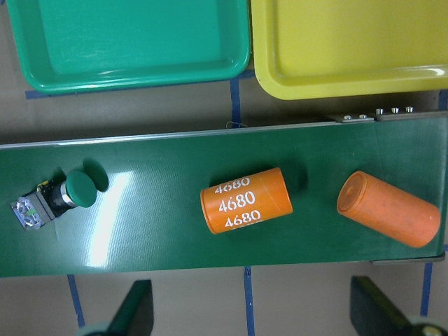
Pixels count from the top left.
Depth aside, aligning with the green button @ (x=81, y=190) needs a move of 15.7 cm left and 1.6 cm up.
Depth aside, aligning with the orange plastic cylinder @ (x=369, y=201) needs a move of 11.9 cm right and 1.2 cm up.
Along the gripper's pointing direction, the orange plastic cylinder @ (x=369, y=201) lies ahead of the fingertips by 14.0 cm.
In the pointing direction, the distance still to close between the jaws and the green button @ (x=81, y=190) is 16.8 cm.
